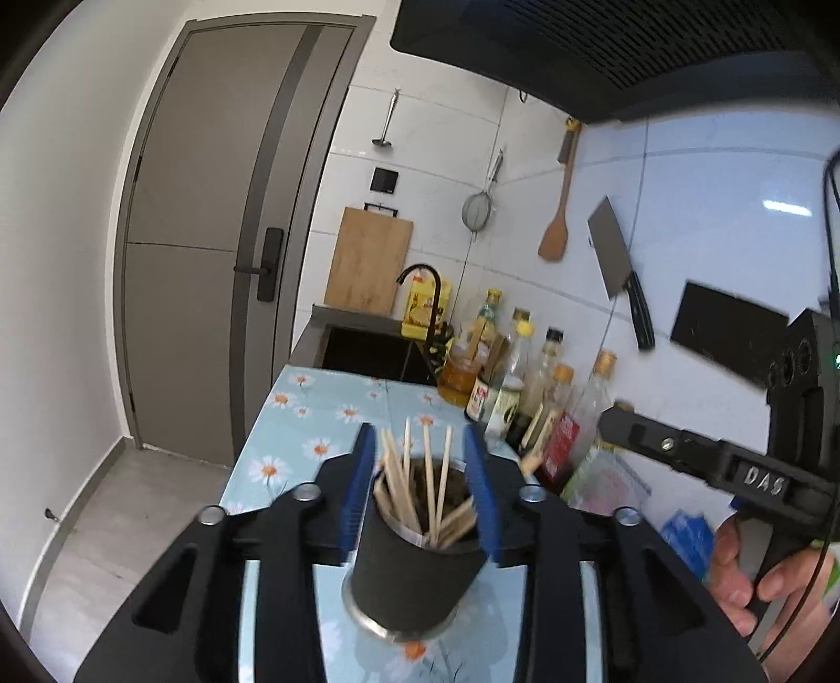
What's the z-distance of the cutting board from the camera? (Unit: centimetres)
113.6 centimetres
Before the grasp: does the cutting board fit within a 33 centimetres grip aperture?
yes
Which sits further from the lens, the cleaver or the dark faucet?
the dark faucet
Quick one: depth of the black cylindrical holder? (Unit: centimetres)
19.2 centimetres
